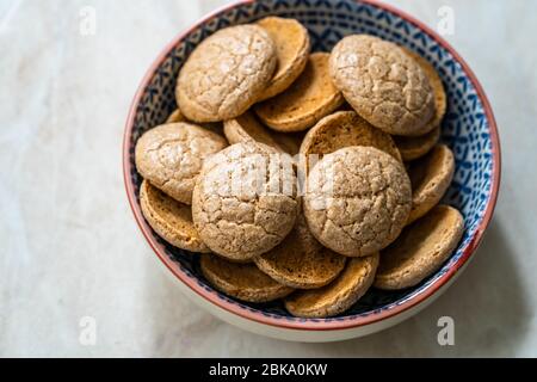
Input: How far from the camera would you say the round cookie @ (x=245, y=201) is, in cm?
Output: 37.1 centimeters.
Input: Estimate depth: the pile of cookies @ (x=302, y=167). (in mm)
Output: 388 millimeters.
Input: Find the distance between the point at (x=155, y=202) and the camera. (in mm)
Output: 386 millimeters.
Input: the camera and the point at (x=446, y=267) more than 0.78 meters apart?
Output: No.
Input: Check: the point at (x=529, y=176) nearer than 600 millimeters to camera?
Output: Yes.
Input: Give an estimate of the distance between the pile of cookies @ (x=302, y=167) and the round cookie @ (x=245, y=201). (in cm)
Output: 3.2 centimeters.
